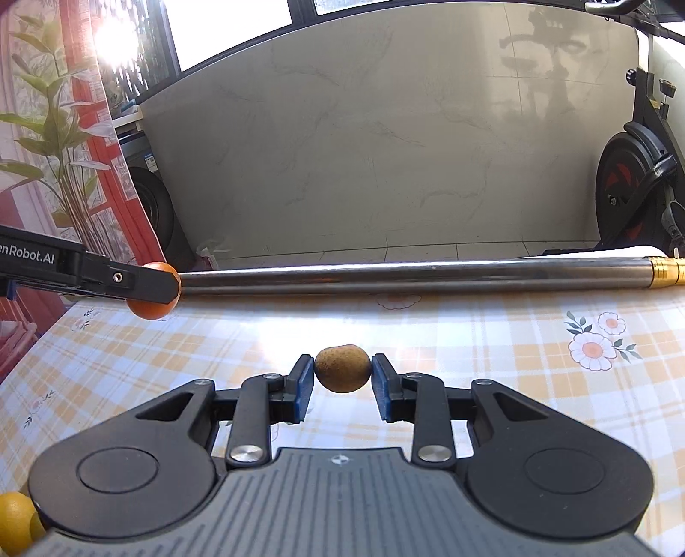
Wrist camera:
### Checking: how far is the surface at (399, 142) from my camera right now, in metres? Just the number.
1.05

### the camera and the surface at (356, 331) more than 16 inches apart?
No

